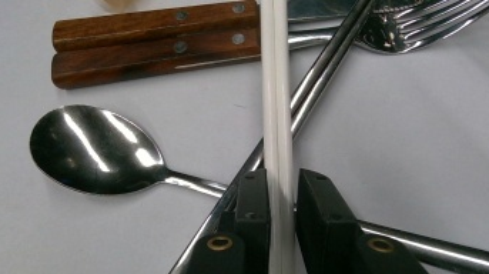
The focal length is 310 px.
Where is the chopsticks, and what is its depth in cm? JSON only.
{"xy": [277, 107], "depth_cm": 11.5}
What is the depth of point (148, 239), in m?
0.119
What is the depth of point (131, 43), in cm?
14.3
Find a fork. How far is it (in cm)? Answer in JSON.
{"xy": [432, 22], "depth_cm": 14.0}
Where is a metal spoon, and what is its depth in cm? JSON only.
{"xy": [94, 150], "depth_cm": 12.2}
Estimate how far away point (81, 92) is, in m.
0.147
